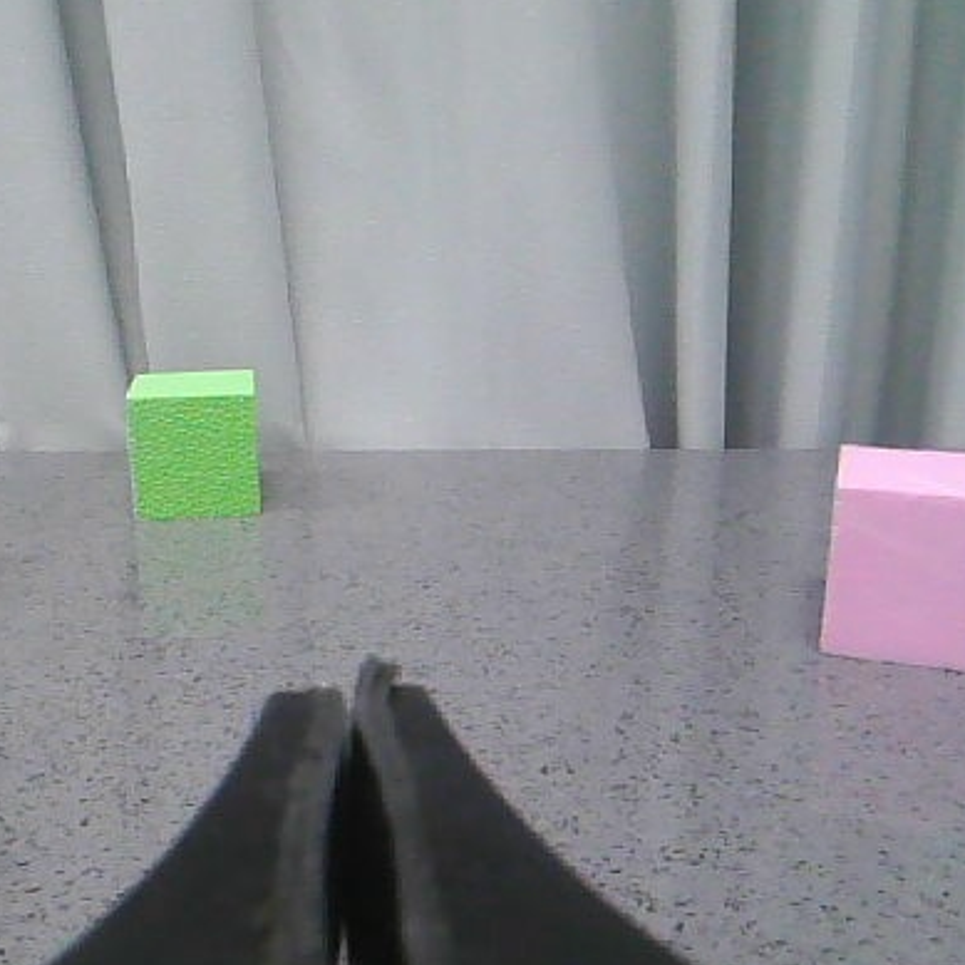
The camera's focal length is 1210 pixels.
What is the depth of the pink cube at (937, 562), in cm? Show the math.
True size ≈ 7.4 cm
Opposite edges: (927, 663), (948, 453)
Apparent size = sqrt((948 - 927)^2 + (663 - 453)^2) = 211 px
Distance = focal length * true size / apparent size = 1210 * 7.4 / 211 = 42.4 cm
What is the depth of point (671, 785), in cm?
33.7
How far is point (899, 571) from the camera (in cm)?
40.0
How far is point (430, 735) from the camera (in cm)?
10.4
